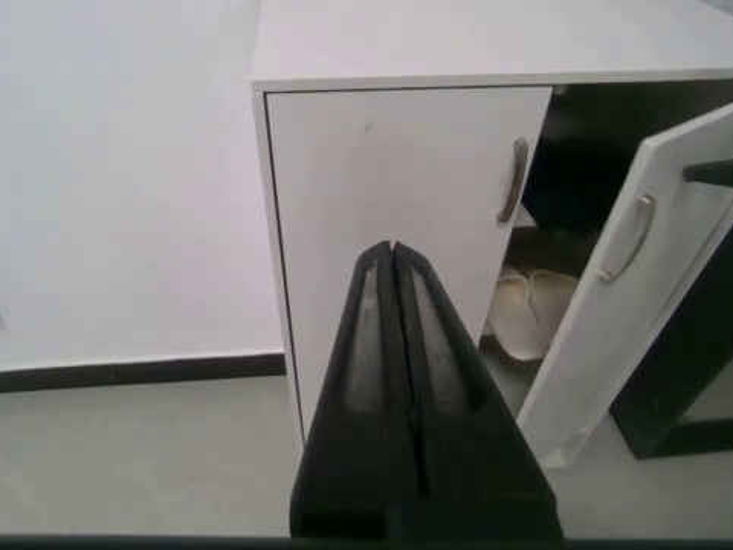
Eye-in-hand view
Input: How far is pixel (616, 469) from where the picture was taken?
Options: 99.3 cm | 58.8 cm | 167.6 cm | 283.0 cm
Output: 99.3 cm
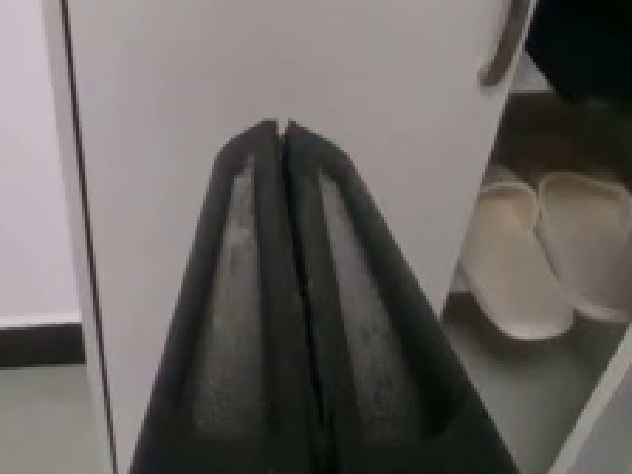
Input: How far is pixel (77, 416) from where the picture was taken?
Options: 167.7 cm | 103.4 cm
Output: 103.4 cm
